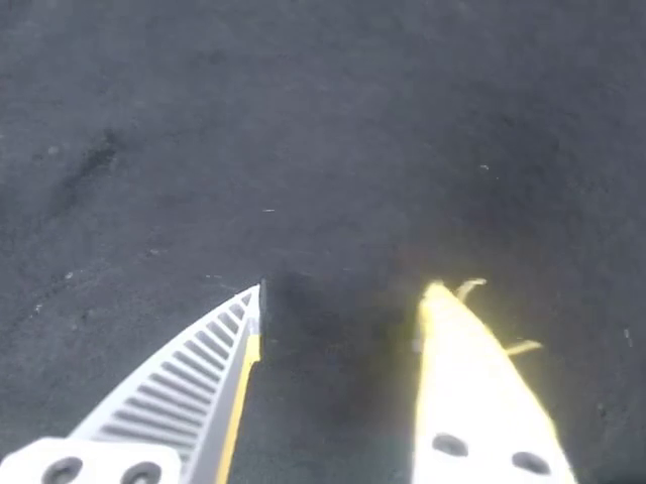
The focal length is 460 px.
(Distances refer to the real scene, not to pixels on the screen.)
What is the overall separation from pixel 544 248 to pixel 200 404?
0.11 meters

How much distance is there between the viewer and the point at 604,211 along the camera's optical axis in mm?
145

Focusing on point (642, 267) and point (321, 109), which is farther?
point (642, 267)

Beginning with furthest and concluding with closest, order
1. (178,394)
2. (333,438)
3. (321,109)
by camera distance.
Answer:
(333,438) → (321,109) → (178,394)

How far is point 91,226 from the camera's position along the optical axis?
4.99 inches

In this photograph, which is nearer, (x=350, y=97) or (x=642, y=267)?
(x=350, y=97)

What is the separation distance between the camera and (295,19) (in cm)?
12.1

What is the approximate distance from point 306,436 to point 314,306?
0.143 feet

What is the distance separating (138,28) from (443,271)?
0.11 metres

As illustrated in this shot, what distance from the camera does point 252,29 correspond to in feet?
0.40

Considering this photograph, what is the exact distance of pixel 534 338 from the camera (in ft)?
0.49

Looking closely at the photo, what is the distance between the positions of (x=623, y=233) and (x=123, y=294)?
0.15m

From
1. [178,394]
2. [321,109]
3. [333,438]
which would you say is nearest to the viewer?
[178,394]

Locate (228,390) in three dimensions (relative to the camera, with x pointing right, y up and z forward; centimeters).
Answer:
(-1.7, -3.1, 9.2)

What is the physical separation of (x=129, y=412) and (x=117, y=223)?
2.42 inches

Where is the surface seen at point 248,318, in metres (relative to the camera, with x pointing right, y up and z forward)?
(-0.015, -0.020, 0.109)

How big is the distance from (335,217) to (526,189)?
59mm

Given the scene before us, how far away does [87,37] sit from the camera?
0.12 m

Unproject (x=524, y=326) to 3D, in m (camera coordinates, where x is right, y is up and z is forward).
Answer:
(0.068, -0.029, 0.148)

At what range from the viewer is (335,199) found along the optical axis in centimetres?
13.2

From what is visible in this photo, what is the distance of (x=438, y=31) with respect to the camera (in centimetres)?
12.7

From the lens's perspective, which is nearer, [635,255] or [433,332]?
[433,332]

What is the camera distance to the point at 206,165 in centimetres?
12.7
